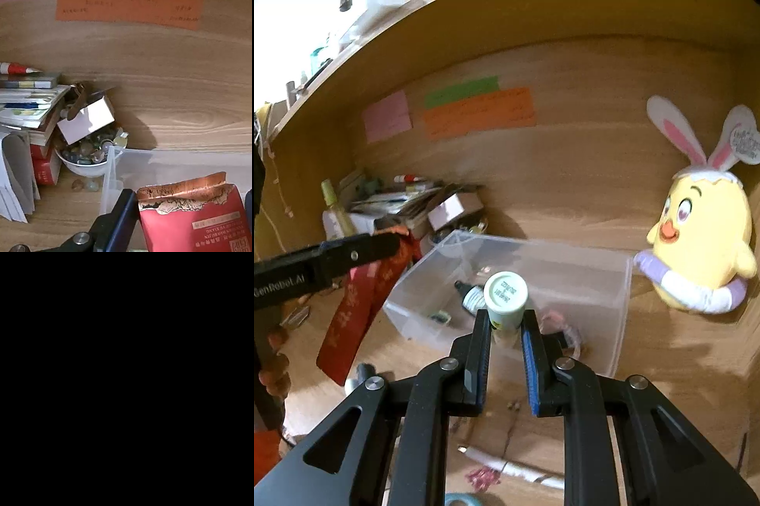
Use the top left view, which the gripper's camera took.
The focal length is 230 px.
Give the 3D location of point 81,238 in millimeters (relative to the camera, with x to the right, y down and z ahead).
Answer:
(-20, 43, 82)

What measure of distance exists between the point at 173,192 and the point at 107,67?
259 mm

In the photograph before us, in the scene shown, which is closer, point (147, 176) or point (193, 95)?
point (147, 176)

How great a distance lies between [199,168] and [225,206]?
7.67 inches

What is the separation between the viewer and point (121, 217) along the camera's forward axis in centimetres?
9.5

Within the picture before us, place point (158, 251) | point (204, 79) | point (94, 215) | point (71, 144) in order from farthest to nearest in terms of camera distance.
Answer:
point (204, 79) → point (71, 144) → point (94, 215) → point (158, 251)

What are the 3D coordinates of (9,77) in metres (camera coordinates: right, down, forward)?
(-0.180, -0.072, 0.309)

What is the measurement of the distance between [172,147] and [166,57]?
168 mm

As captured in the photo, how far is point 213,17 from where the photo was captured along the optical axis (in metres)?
0.291

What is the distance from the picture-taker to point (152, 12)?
291mm

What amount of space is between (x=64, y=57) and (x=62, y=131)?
110mm

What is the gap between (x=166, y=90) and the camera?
0.356m

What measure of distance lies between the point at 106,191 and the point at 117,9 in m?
0.233

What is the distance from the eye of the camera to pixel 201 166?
286 millimetres

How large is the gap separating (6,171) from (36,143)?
6.4 centimetres

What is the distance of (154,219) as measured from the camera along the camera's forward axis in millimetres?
104

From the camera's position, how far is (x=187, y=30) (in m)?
0.304

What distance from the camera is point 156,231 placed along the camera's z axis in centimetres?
10.1

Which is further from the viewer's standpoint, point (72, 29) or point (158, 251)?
point (72, 29)

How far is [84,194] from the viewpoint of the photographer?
0.316 m

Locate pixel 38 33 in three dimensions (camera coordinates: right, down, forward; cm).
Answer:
(-13.7, -13.2, 30.3)

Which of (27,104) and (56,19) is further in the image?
(56,19)

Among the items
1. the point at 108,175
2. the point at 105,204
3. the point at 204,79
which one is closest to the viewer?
the point at 105,204
